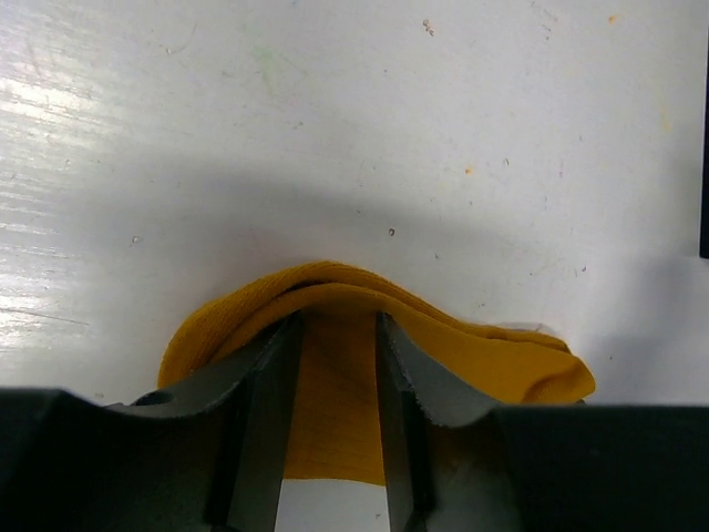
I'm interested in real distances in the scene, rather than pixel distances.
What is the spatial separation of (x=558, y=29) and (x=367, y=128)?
0.108 metres

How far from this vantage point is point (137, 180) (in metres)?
0.124

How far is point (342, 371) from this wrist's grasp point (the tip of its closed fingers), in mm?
26

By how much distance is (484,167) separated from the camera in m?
0.184

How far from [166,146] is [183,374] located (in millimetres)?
68

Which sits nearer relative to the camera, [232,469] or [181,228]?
[232,469]

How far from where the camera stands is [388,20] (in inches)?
5.95

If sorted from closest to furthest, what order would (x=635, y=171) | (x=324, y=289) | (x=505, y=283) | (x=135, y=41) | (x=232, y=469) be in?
(x=232, y=469)
(x=135, y=41)
(x=324, y=289)
(x=505, y=283)
(x=635, y=171)

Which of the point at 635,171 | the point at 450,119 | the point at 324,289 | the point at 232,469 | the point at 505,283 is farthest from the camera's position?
the point at 635,171

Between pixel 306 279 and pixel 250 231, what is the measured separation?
0.080 ft

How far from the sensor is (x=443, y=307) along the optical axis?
0.187 meters

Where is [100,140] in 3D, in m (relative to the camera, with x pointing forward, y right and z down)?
(0.118, -0.069, -0.035)

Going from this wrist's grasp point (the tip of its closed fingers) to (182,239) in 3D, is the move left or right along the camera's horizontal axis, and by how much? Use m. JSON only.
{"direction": "left", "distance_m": 0.047}

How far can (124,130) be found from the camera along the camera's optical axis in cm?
12.0

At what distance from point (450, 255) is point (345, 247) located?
0.165 feet

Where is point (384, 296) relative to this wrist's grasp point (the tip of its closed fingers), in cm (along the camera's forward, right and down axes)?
(1.0, 1.8, -0.8)

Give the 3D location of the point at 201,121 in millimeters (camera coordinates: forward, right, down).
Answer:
(129, -45, -44)

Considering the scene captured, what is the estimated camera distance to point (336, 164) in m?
0.152

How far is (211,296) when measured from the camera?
140mm

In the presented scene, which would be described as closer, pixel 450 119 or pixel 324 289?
pixel 324 289

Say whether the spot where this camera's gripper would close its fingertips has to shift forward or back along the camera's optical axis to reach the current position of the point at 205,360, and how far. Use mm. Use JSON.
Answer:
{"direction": "back", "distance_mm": 18}

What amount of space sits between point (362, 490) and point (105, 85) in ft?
0.577

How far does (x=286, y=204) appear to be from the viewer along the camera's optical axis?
0.146 m

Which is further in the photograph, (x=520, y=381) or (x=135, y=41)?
(x=520, y=381)

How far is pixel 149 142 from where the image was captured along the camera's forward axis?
0.124 metres

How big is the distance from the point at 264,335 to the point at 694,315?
31.2 cm

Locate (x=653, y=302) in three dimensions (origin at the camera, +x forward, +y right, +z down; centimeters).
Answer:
(26.7, 18.7, 2.1)
